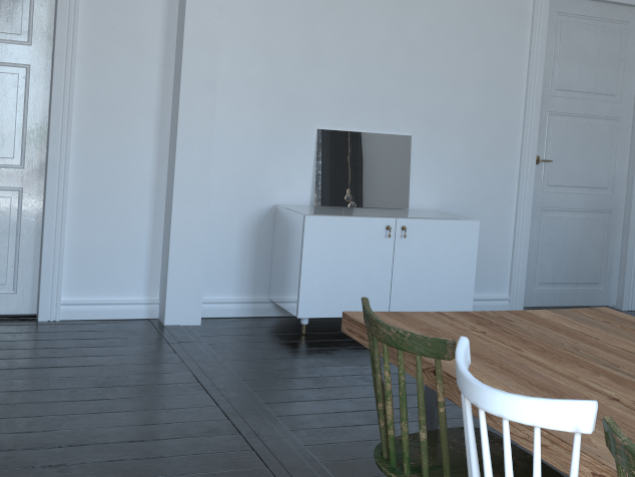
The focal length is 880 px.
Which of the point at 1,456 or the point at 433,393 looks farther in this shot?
the point at 1,456

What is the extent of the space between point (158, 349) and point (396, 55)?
8.23 ft

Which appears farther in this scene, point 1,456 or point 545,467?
point 1,456

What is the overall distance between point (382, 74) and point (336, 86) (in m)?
0.35

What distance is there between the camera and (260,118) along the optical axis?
5.60 metres

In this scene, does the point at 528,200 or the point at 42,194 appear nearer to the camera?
the point at 42,194

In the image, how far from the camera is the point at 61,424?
3658mm

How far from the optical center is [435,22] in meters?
5.94

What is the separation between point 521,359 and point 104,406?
2.17m

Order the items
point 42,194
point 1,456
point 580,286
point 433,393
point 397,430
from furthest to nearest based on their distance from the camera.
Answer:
point 580,286 > point 42,194 > point 397,430 > point 1,456 > point 433,393

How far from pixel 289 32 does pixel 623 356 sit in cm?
368

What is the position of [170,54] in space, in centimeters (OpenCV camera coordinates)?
(-90, -112, 533)

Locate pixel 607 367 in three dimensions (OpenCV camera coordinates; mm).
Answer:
(758, 334, 2324)

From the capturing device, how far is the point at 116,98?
5.26 meters

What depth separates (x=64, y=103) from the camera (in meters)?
5.13

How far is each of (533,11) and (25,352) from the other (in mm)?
4082

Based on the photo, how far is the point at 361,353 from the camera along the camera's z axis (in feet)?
16.6

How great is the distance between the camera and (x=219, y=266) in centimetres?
565

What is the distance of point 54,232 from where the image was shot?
5.23m

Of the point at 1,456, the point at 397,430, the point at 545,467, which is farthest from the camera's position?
the point at 397,430

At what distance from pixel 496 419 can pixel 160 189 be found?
381cm

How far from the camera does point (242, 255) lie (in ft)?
18.7

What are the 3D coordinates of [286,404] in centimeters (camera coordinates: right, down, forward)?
(-14, 75, 409)
